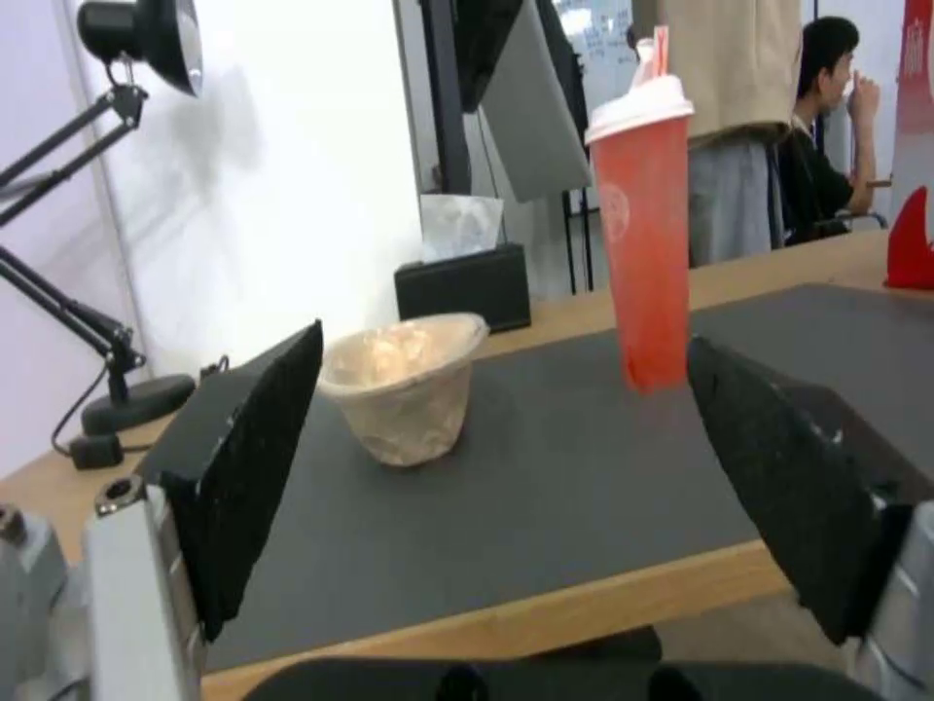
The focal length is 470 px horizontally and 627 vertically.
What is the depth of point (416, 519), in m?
0.319
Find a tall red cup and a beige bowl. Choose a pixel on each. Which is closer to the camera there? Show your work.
Tall red cup: pixel (637, 134), depth ≈ 36.5 cm
Beige bowl: pixel (394, 402), depth ≈ 33.0 cm
Compare the depths: 33.0 < 36.5
Closer to the camera: beige bowl
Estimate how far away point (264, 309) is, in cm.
86.1
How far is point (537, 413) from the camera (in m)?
0.432
